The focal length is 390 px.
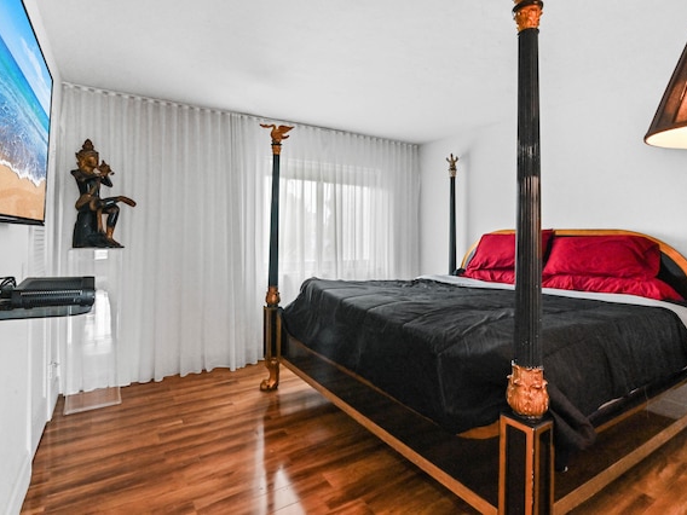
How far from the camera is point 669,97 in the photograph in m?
0.77

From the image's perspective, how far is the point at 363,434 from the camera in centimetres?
234

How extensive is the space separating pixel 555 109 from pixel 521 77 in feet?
9.02

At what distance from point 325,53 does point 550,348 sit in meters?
2.14

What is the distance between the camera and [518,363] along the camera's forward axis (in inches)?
48.9

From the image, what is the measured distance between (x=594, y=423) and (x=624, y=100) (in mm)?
2669

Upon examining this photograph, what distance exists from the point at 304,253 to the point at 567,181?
101 inches

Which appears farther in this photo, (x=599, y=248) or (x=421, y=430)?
(x=599, y=248)

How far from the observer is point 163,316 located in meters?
3.34

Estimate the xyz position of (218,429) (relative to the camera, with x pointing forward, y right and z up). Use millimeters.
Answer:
(2413, -779, -1070)

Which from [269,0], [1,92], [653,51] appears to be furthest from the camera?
[653,51]

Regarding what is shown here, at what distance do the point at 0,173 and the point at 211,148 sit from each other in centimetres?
245

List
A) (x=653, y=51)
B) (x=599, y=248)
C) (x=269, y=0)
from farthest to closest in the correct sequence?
(x=599, y=248)
(x=653, y=51)
(x=269, y=0)

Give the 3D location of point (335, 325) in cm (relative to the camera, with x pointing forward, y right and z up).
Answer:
(238, -5, -42)

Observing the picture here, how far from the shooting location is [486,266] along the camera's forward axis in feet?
11.8

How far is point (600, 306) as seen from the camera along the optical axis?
7.37ft

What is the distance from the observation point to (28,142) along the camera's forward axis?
4.86 feet

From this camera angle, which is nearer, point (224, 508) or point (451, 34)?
point (224, 508)

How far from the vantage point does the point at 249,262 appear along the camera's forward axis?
372 cm

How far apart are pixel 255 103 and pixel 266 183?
29.7 inches

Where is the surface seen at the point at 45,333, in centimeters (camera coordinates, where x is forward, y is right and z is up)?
(246, -191, -48)

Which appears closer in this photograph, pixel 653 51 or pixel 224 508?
pixel 224 508

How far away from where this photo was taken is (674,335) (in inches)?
82.5
